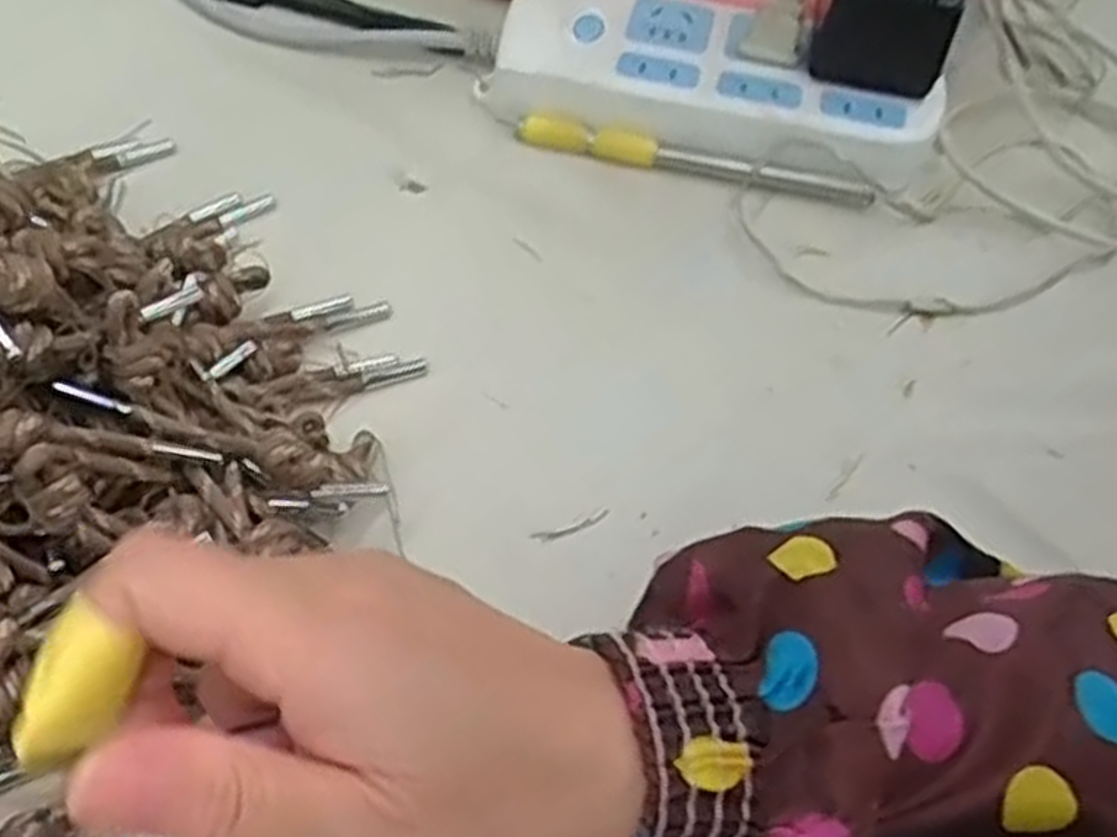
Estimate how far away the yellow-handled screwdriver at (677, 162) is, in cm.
46.8
